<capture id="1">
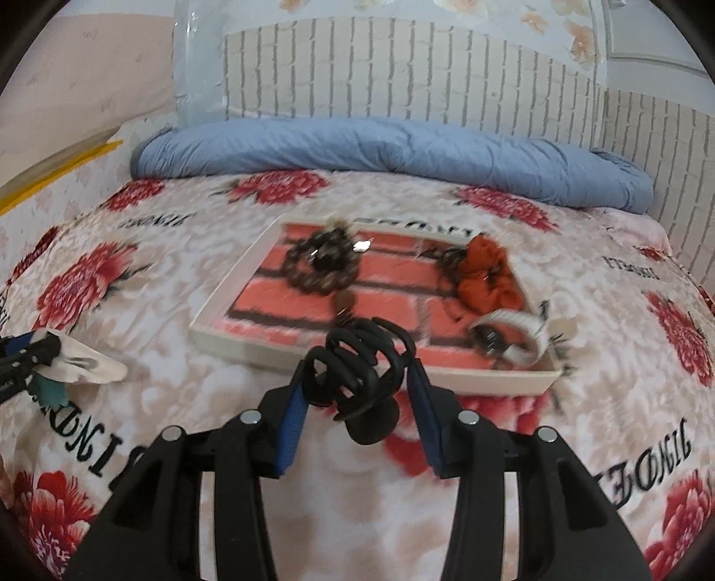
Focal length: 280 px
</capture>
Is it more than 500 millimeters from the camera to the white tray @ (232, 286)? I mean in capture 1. nope
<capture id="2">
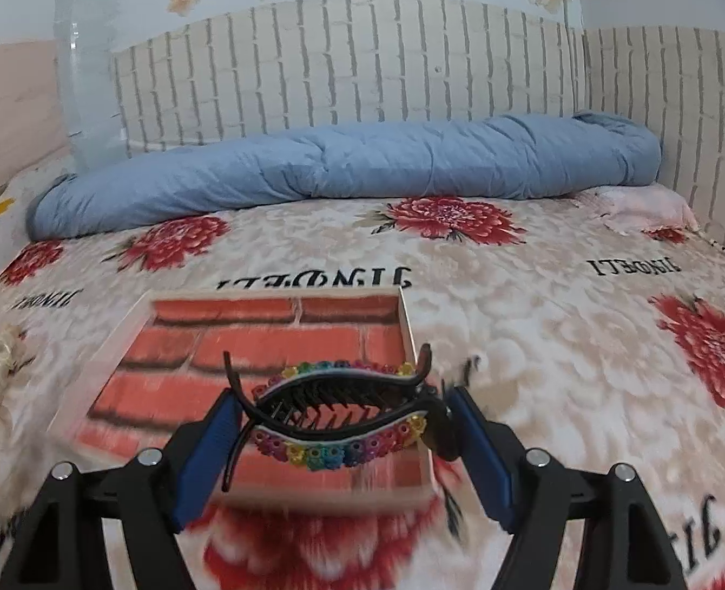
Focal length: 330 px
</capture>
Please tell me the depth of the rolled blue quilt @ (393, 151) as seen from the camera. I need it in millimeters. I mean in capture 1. 680 millimeters
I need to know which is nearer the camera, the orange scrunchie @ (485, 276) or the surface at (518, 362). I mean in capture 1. the surface at (518, 362)
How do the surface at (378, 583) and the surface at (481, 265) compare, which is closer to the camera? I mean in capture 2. the surface at (378, 583)
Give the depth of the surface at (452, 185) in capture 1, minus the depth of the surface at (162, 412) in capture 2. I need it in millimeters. 436 millimeters
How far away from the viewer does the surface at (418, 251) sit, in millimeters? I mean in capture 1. 389 millimeters
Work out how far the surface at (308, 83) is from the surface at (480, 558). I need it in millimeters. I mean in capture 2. 1205 millimeters
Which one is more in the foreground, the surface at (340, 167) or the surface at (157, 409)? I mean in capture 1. the surface at (157, 409)
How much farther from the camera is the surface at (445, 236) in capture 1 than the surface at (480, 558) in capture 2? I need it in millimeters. 219 millimeters
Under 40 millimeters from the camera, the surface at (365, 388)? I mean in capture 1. nope
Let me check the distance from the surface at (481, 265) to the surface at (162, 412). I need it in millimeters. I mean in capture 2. 431 millimeters
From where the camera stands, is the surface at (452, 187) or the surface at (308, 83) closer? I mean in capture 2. the surface at (452, 187)
